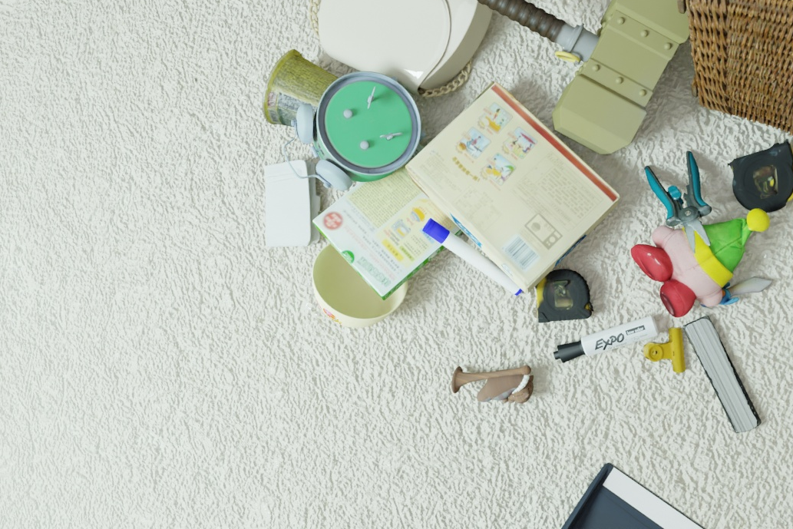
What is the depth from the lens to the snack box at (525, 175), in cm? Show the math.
Opposite edges: (447, 124), (571, 249)
Actual size parallel to the image plane ≈ 20.9 cm
Apparent size = √((571 − 447)² + (249 − 124)²) = 176 px
Focal length ≈ 700 px
Depth = focal length × actual size / apparent size = 700 × 20.9 / 176 = 83.1 cm
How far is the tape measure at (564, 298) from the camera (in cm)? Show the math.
Opposite edges: (536, 296), (590, 296)
Actual size parallel to the image plane ≈ 6.5 cm
Apparent size = 590 − 536 = 54 px
Depth = focal length × actual size / apparent size = 700 × 6.5 / 54 = 84.3 cm
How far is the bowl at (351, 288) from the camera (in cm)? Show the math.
Opposite edges: (315, 260), (402, 303)
Actual size parallel to the image plane ≈ 12.3 cm
Apparent size = √((402 − 315)² + (303 − 260)²) = 97 px
Depth = focal length × actual size / apparent size = 700 × 12.3 / 97 = 88.8 cm
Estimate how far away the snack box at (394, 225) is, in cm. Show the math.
Opposite edges: (351, 187), (422, 265)
Actual size parallel to the image plane ≈ 13.0 cm
Apparent size = √((422 − 351)² + (265 − 187)²) = 105 px
Depth = focal length × actual size / apparent size = 700 × 13.0 / 105 = 86.7 cm
